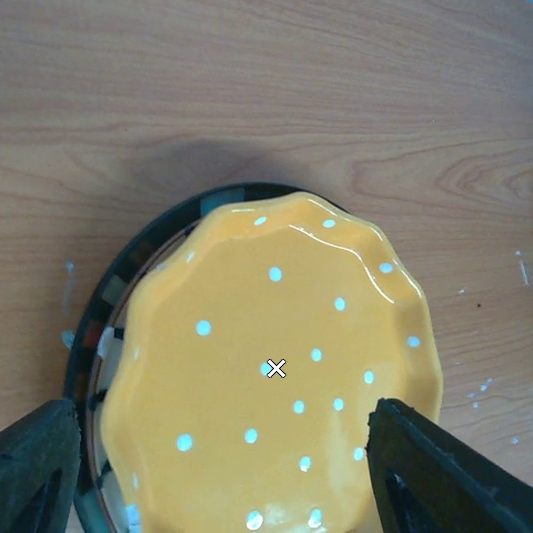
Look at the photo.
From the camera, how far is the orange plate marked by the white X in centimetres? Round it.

22

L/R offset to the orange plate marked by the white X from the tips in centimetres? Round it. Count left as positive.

-3

